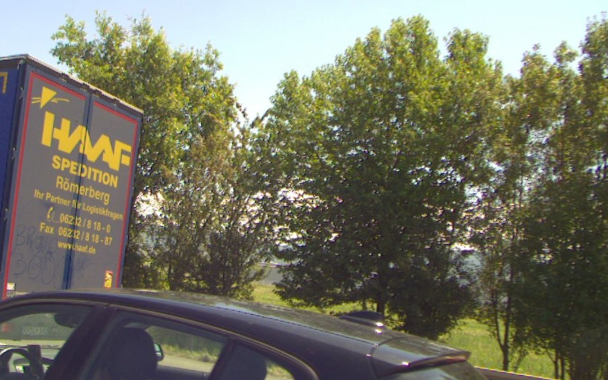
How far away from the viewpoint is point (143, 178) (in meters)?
9.45

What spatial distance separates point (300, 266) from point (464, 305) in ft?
14.4

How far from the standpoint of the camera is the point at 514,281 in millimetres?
18677

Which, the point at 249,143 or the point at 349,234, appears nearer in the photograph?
the point at 349,234

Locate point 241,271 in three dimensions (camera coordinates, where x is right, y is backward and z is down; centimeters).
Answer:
(-194, -2106, 241)

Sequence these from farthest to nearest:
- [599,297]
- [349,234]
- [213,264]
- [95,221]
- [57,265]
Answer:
[213,264] → [349,234] → [599,297] → [95,221] → [57,265]

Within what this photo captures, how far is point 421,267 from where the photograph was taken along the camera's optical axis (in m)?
17.8

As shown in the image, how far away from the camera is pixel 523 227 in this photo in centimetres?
1618

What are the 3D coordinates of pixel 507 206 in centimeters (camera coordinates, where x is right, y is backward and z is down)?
(442, -1607, 41)

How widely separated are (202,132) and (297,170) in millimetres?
4404

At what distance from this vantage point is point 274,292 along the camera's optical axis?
19.8 metres

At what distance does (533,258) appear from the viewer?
17170 millimetres

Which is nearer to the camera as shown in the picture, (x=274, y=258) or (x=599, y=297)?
(x=599, y=297)

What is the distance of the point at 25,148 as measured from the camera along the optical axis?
821 centimetres

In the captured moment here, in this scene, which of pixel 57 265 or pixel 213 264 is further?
pixel 213 264

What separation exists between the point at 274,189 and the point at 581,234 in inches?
316

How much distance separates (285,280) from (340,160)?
3.47 meters

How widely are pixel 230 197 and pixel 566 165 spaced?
8775mm

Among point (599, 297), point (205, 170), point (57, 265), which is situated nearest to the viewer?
point (57, 265)

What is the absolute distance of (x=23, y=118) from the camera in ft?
27.3

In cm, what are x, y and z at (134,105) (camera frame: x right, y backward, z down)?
(-231, -929, -112)

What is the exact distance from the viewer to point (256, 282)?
21561 mm

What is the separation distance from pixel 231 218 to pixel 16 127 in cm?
1282
